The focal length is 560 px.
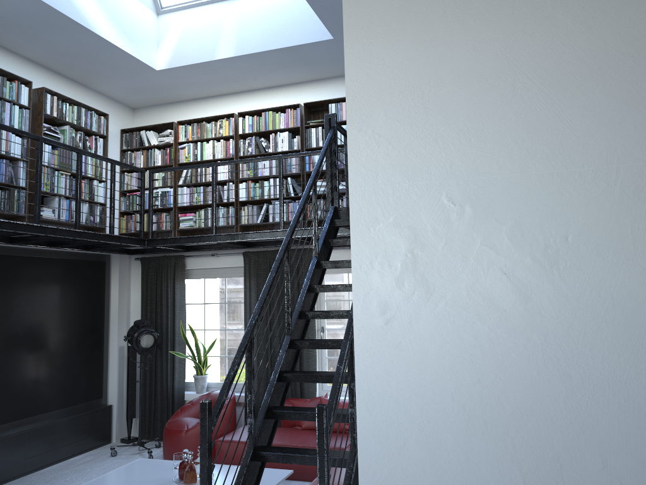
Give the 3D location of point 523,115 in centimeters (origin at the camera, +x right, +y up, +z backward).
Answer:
(64, 33, -180)

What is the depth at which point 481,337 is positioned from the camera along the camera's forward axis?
1.76m

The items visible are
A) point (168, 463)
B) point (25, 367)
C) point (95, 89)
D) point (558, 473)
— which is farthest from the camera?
point (95, 89)

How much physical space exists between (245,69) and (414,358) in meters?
5.56

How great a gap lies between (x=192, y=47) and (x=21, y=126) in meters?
2.07

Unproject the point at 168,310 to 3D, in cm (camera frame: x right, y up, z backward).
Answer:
(-204, -119, -735)

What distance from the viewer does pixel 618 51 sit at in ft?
5.67

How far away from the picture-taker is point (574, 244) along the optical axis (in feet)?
5.60

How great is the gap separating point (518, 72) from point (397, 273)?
76cm

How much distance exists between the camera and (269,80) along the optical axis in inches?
280

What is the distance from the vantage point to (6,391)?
231 inches

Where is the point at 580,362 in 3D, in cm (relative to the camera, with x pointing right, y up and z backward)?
(77, -42, -166)

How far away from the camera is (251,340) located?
3008mm

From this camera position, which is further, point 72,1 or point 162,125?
point 162,125

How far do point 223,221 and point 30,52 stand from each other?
9.32 feet

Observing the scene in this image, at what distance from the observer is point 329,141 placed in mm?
4568

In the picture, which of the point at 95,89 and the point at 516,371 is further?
the point at 95,89

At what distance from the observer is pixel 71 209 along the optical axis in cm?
641

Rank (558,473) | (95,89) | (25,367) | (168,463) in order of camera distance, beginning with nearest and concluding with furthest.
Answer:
1. (558,473)
2. (168,463)
3. (25,367)
4. (95,89)

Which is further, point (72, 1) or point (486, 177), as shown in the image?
point (72, 1)

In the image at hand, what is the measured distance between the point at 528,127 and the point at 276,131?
17.8 ft

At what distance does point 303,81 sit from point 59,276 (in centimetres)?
382

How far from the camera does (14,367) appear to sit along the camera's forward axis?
19.6 ft
